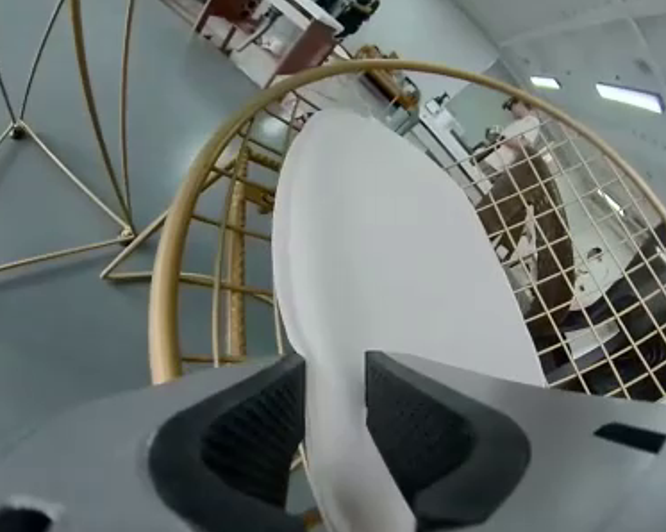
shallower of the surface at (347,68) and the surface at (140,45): The surface at (347,68).
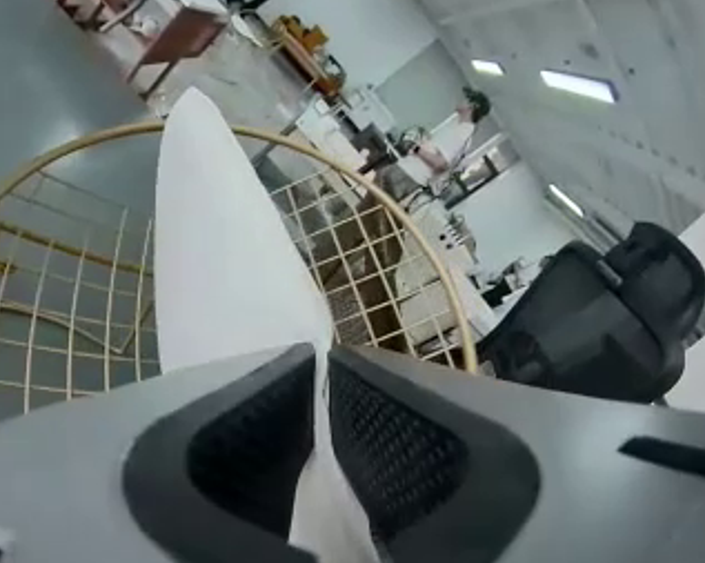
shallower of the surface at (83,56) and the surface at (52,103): The surface at (52,103).
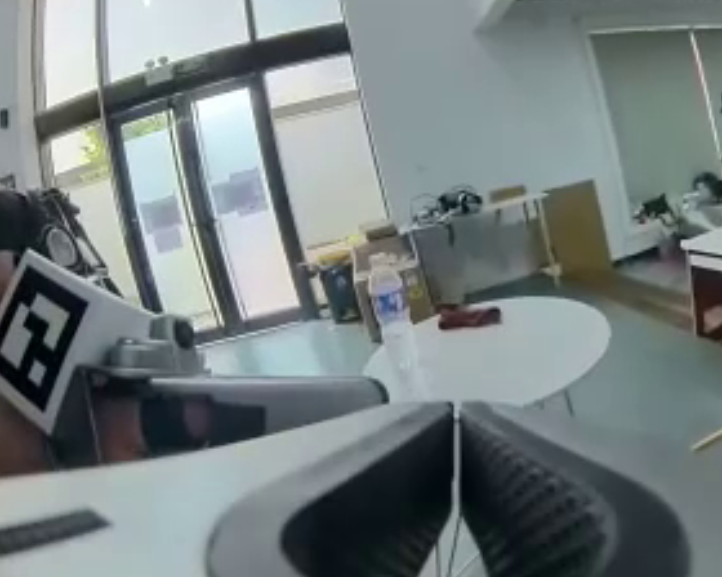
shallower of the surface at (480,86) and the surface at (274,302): The surface at (480,86).
